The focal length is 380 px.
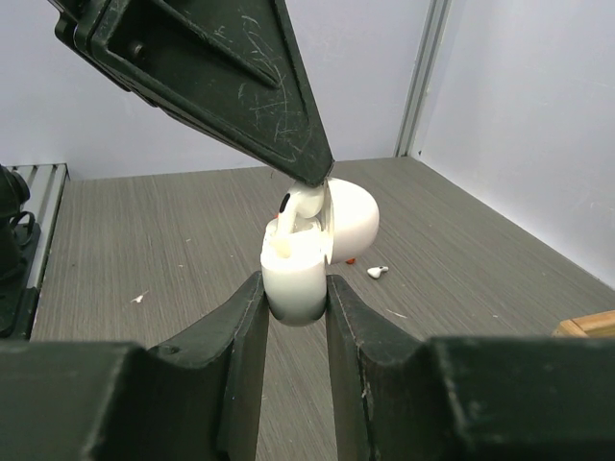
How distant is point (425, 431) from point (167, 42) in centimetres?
12.6

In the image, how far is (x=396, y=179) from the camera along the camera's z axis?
75.7 cm

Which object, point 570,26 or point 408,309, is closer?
point 408,309

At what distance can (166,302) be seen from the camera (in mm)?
417

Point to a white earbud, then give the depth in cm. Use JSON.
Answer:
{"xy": [303, 204], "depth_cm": 13.2}

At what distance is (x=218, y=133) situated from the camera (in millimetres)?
122

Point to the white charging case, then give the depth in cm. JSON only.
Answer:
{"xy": [290, 270], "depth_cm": 11.3}

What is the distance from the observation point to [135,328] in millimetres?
382

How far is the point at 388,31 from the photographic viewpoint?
2.448ft

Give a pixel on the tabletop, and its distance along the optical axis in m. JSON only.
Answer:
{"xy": [145, 241], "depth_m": 0.506}

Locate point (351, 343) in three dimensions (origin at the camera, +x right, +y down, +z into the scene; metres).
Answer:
(0.010, 0.022, 0.078)

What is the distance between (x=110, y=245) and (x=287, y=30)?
0.450 meters

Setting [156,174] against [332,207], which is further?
[156,174]

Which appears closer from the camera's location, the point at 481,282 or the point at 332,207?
the point at 332,207

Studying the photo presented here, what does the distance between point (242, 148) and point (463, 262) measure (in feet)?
1.587

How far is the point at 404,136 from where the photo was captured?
0.893 m

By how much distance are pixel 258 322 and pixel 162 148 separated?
67.6 cm

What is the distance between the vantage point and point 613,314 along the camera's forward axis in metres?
0.391

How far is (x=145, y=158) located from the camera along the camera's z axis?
0.706 m

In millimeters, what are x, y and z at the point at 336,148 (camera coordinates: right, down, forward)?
(78, -196, 855)
